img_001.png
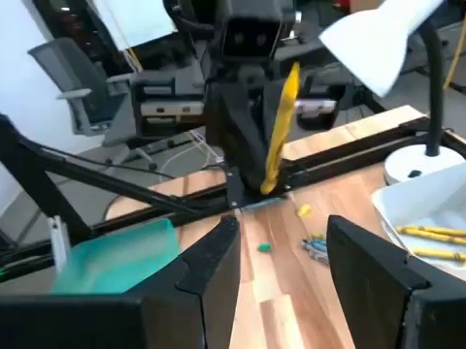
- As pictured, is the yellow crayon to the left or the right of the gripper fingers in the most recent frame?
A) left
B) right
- B
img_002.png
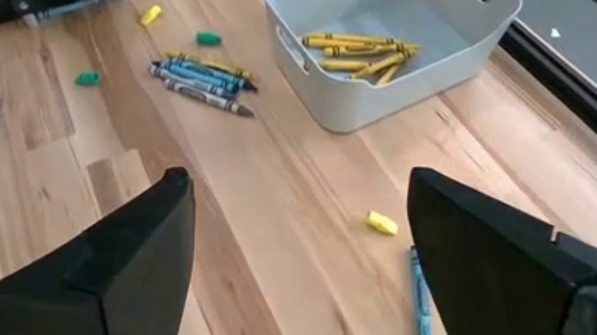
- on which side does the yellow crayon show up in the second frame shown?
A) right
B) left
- B
